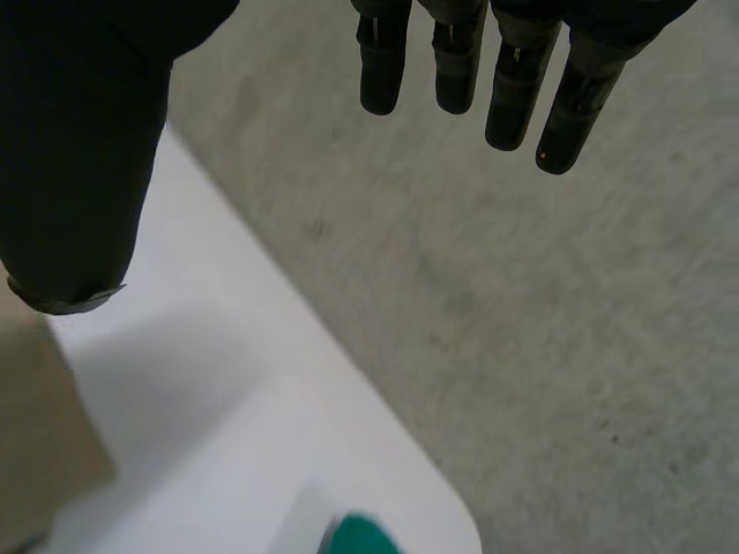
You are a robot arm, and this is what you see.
Prompt: Distance from camera to the surface at (225, 163) minus distance to the surface at (289, 335): what is it? Give it in metres.
Response: 0.086

Prompt: How much distance separates the camera from the surface at (176, 120)? Give it in metres.
Response: 0.589

Prompt: depth check: the surface at (30, 356) beyond the surface at (404, 173)?
Response: No.

Prompt: What's the distance to the surface at (648, 275) from the camera position? Give it in metres.
Response: 0.515

Prompt: Tell me how far it is between the surface at (30, 356) and the surface at (289, 335). Give it in metres.
Response: 0.276

Prompt: What's the distance to the surface at (531, 366) from the camera position? Give it in metres.
Response: 0.560

